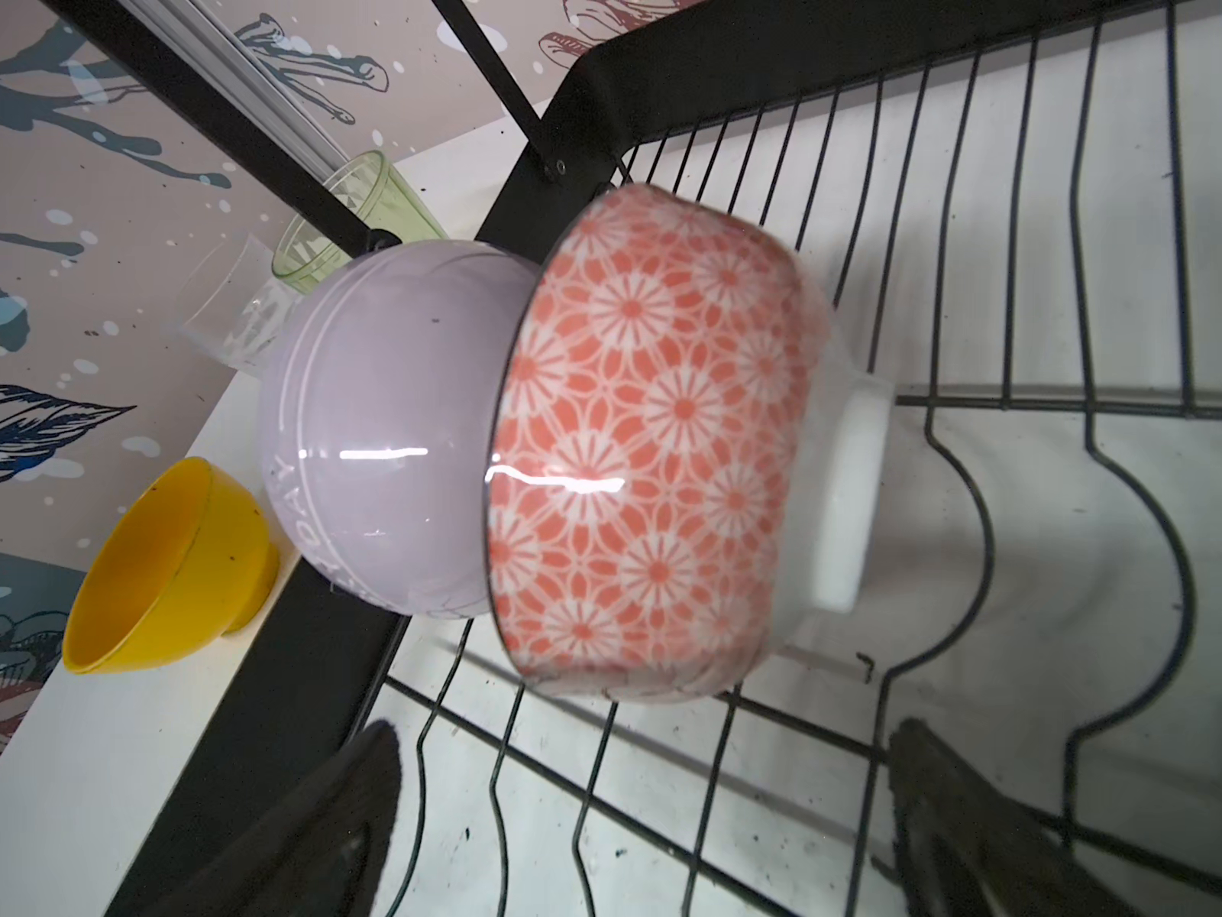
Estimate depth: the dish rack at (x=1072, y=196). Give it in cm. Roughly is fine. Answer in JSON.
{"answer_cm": 16}
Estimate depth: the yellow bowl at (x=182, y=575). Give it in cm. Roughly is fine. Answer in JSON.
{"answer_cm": 26}
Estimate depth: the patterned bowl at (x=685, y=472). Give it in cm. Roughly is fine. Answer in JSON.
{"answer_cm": 8}
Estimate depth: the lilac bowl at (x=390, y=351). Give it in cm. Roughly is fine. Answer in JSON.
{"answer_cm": 12}
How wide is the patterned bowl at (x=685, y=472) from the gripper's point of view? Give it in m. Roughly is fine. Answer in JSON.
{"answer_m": 0.07}
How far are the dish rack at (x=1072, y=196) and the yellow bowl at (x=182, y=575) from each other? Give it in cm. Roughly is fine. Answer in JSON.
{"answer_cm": 41}
